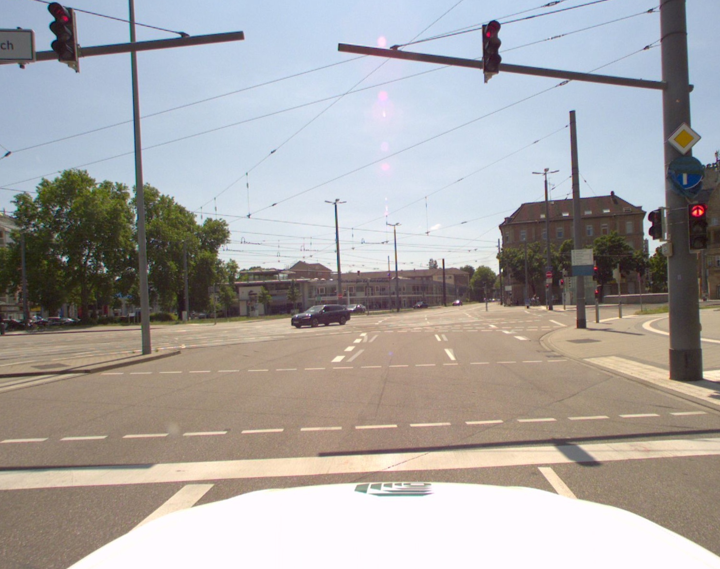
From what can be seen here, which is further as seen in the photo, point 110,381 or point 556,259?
point 556,259

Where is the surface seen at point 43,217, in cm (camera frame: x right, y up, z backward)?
(-3865, 799, -6040)

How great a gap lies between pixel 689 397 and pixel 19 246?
212 ft

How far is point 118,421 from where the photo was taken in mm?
6479

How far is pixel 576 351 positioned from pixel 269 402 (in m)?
10.1

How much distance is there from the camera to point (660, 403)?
6.56m

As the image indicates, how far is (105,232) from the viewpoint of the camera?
63370mm

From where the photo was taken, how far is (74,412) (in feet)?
23.7

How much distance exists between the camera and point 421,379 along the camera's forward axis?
952 centimetres

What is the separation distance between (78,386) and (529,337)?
15663 mm

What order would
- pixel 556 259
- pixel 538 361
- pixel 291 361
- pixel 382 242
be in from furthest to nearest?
pixel 556 259 → pixel 382 242 → pixel 291 361 → pixel 538 361

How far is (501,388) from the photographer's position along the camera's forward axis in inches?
317

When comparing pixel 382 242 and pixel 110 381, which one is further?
pixel 382 242

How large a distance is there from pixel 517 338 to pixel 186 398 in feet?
45.7

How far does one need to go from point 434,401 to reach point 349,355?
7238 mm

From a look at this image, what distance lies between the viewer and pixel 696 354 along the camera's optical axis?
35.8 ft

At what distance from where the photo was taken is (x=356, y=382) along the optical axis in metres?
9.24

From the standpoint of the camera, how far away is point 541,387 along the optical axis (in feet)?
26.6

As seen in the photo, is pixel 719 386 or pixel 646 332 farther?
pixel 646 332

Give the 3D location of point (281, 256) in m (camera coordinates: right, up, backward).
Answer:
(-5.89, 2.07, -36.46)

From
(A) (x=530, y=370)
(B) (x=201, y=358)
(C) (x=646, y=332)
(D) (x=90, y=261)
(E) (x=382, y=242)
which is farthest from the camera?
(D) (x=90, y=261)

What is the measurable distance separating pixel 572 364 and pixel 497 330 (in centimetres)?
1216

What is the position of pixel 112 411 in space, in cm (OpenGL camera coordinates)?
(-371, -189, -721)
